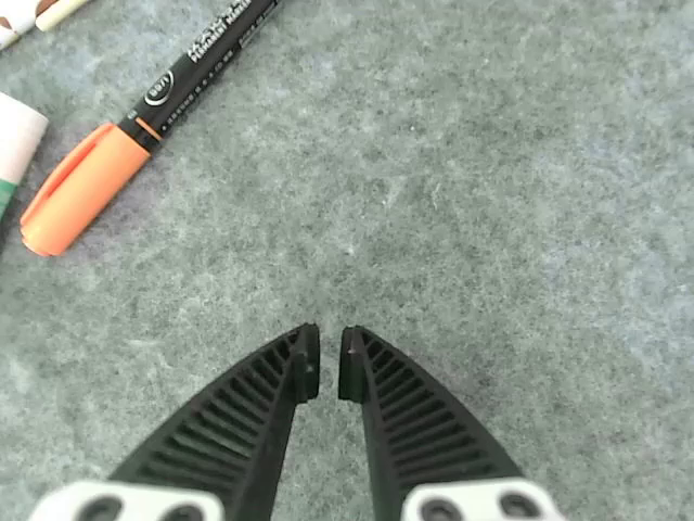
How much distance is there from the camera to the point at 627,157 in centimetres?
15.3

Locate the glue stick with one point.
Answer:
(13,142)

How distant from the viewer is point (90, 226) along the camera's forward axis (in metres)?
0.161

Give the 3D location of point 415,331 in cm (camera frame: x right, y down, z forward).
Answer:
(2.3, 2.3, 15.2)

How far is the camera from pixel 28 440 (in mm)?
156

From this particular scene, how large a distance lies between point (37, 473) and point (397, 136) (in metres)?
0.156

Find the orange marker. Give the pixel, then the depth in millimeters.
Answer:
(131, 121), 153 millimeters

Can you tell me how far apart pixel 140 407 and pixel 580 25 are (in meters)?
0.184

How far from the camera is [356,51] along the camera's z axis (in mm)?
161

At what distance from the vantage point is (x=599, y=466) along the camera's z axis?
0.146m

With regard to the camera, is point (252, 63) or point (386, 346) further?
point (252, 63)

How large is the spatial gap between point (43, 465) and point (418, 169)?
0.150m

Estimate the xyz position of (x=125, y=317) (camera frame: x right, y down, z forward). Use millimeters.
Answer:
(-69, 20, 158)

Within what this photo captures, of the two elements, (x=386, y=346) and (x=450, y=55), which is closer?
(x=386, y=346)

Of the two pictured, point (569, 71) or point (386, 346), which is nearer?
point (386, 346)

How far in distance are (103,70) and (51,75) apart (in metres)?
0.018

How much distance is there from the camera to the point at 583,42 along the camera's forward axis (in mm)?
157

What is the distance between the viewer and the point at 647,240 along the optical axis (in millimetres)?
150

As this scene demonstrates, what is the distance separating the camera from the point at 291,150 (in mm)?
159
